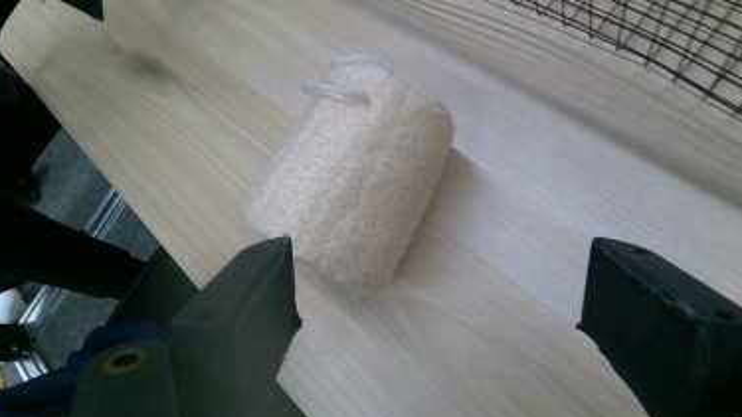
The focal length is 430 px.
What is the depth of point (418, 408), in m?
0.18
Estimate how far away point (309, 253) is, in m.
0.15
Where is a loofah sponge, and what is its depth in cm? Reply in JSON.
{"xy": [341, 192], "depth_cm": 15.2}
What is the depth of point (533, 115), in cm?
19.3
